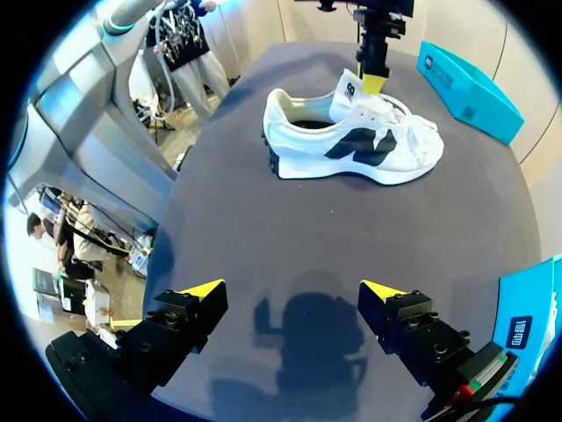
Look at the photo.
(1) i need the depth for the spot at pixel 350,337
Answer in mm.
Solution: 184
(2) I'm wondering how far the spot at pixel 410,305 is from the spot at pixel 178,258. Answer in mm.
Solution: 306
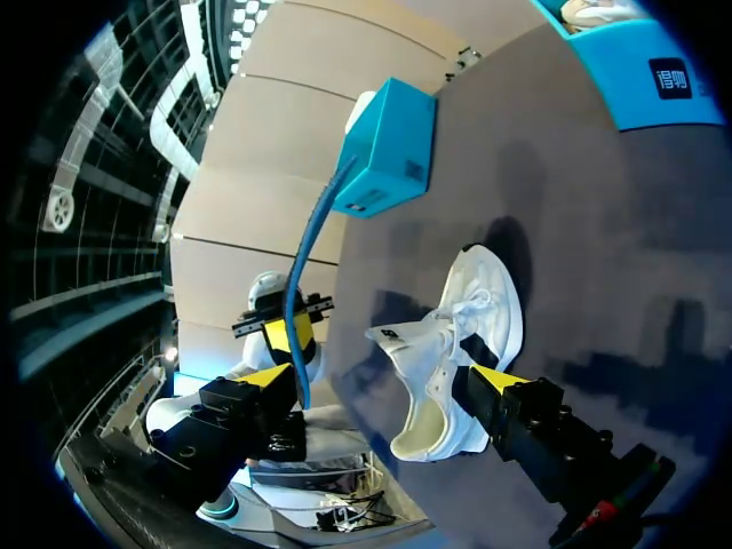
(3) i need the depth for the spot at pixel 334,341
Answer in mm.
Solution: 907
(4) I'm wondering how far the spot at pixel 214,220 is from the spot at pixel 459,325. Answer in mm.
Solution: 1764
